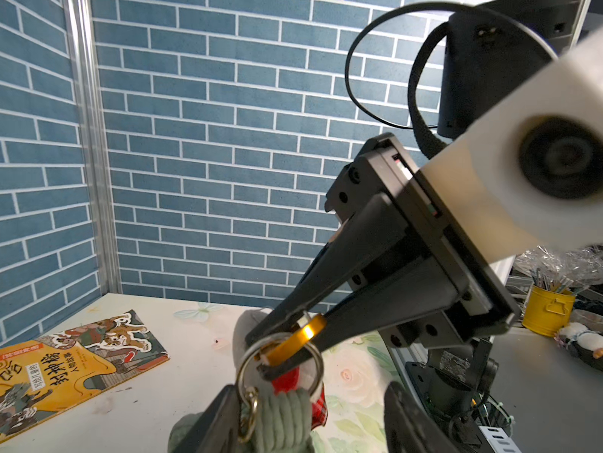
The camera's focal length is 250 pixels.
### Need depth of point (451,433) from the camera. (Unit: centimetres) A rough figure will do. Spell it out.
thirty-five centimetres

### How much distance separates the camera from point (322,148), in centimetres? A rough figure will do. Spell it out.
sixty-three centimetres

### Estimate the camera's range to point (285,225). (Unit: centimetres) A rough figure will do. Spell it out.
sixty-seven centimetres

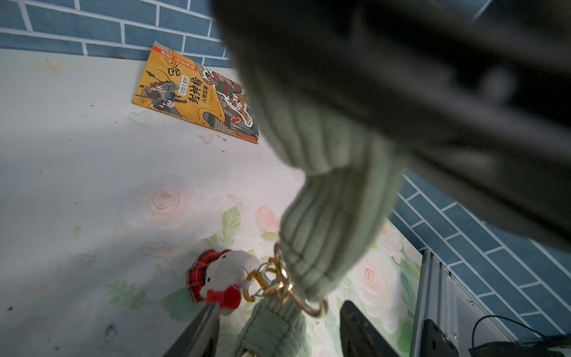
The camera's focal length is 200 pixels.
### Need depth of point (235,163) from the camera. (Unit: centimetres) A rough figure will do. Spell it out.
thirty-six centimetres

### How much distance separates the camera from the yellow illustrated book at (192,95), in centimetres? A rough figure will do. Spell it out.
thirty-nine centimetres

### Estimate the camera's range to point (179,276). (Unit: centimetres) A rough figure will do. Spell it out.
twenty-two centimetres

